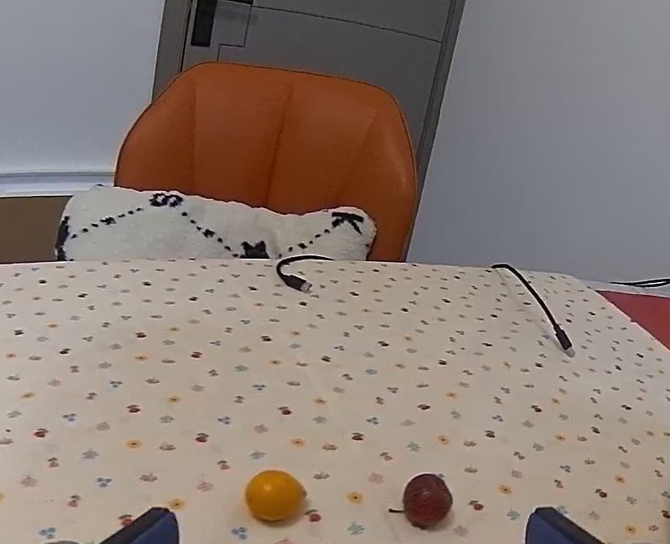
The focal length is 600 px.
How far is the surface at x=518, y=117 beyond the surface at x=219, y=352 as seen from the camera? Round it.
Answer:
~112 centimeters
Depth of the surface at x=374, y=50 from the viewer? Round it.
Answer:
~174 centimeters
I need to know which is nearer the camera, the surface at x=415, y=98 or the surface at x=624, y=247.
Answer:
The surface at x=624, y=247
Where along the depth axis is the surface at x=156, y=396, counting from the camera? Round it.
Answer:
~33 centimeters
